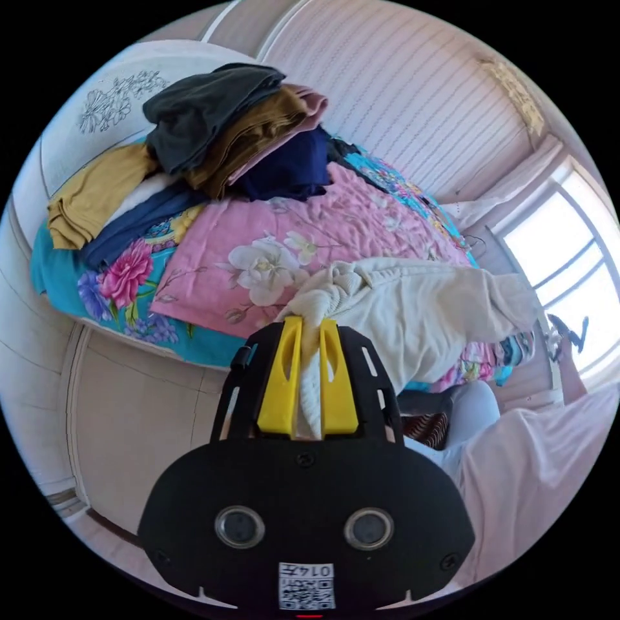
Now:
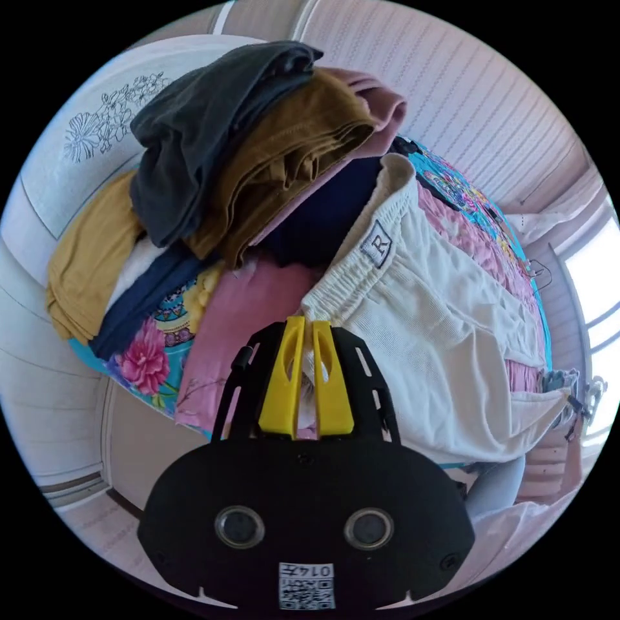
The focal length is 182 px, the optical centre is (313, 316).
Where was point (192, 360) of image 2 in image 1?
[175, 258]
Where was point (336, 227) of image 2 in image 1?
[286, 173]
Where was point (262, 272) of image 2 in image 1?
[235, 206]
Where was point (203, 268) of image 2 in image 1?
[188, 205]
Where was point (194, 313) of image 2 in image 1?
[179, 230]
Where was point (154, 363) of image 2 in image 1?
[138, 268]
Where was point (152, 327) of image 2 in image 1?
[140, 244]
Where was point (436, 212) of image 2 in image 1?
[367, 191]
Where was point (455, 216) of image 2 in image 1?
[385, 196]
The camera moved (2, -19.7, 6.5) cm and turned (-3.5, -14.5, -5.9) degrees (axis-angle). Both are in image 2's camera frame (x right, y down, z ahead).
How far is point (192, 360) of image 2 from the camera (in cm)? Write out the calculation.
Same point in image 1: (175, 258)
Lens distortion: too large to triangulate
Depth ≈ 22.0 cm
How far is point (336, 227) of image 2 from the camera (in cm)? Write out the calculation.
Same point in image 1: (286, 173)
Lens distortion: too large to triangulate
Depth ≈ 22.4 cm
